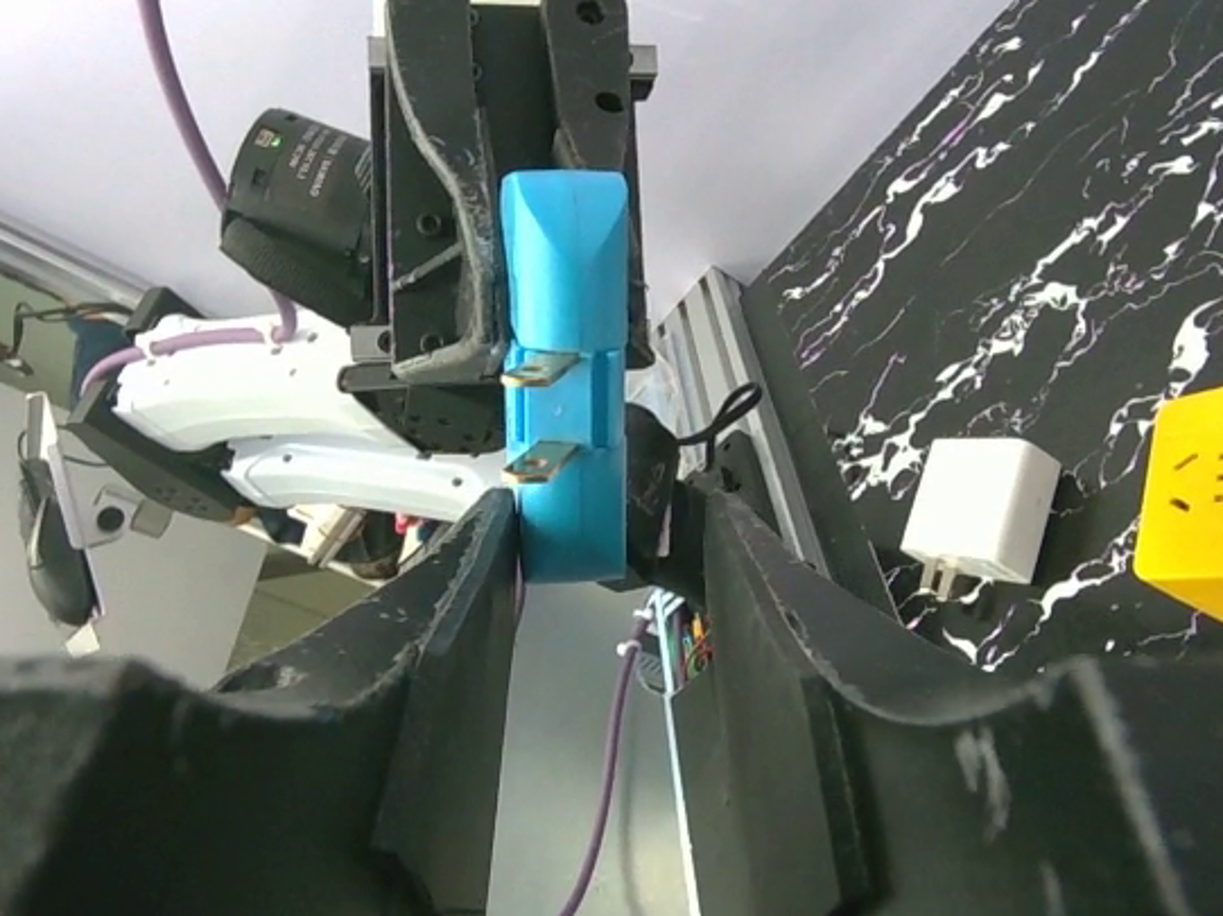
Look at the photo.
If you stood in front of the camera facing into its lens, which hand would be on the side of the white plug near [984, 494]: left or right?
left

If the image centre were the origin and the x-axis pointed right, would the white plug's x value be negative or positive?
positive

